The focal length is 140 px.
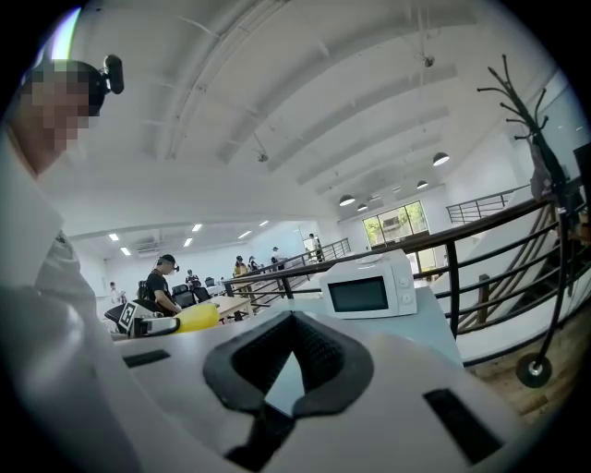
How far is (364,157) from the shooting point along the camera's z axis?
406.6cm

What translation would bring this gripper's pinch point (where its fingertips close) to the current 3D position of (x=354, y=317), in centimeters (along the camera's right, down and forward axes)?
(29.2, 32.3, 49.0)

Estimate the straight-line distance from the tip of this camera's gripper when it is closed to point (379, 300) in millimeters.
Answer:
594

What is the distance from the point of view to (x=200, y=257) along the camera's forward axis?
5.371m

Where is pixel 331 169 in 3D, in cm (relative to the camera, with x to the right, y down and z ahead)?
(124.7, -245.4, 448.4)

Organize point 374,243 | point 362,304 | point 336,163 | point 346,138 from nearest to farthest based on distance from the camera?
point 362,304 < point 346,138 < point 336,163 < point 374,243

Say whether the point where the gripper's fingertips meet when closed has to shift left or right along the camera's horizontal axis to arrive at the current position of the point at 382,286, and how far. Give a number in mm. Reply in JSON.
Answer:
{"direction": "right", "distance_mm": 372}

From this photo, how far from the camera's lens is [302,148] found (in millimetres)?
3129

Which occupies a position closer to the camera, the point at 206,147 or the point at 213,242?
the point at 206,147

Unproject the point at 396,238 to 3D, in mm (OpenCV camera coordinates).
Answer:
(5100, -51, 6129)

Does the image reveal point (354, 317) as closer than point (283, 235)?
Yes

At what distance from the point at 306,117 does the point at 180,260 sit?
652.3 centimetres

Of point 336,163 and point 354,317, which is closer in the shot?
point 354,317

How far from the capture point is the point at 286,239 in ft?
18.665

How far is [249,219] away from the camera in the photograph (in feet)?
10.205

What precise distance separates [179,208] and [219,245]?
395.7cm

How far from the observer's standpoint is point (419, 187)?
14.760ft

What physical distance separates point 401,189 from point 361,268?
7.033 metres

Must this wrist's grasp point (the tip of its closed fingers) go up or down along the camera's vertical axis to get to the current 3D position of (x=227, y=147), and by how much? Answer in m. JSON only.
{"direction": "up", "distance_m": 1.994}

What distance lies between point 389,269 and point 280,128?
3284 mm

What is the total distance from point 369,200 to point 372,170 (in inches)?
68.38

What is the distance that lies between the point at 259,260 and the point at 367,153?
5.769 m

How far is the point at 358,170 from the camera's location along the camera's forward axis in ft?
15.810

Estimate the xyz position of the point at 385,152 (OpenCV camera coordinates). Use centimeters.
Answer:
(315.9, -304.8, 392.1)

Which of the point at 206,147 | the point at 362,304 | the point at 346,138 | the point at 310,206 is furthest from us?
the point at 310,206

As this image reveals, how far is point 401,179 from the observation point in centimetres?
521.9

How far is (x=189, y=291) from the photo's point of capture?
95.39 inches
